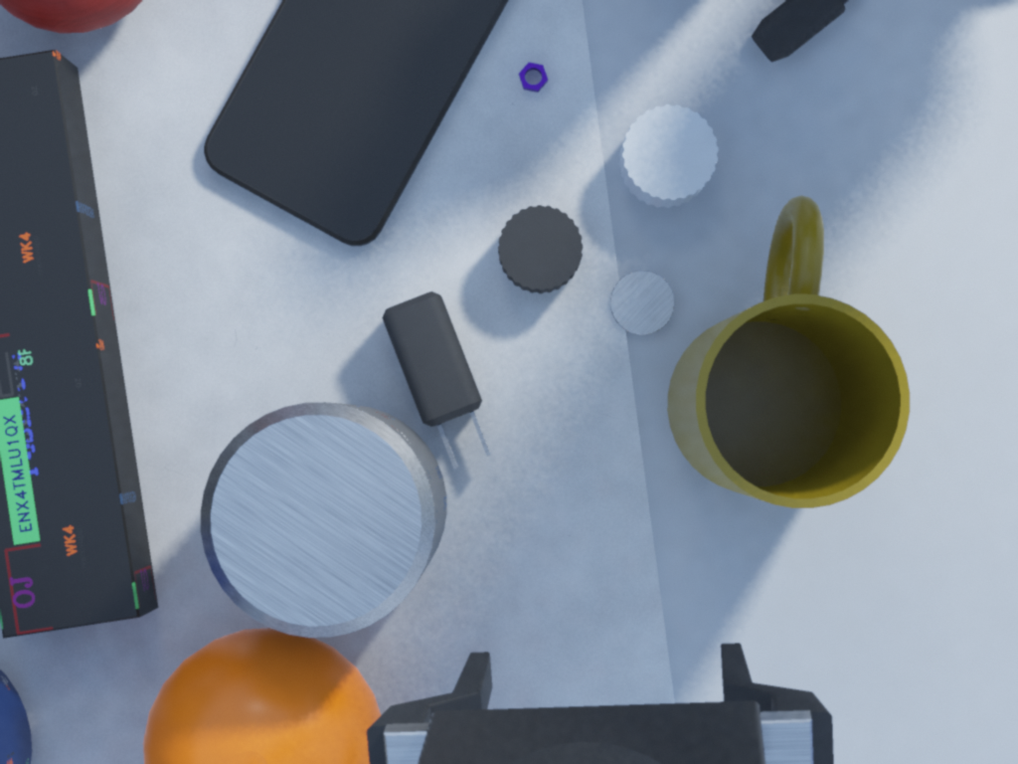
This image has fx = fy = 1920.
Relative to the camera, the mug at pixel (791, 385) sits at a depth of 70.8 cm.
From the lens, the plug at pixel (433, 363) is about 68.3 cm away.
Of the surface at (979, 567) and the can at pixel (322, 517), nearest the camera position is the can at pixel (322, 517).
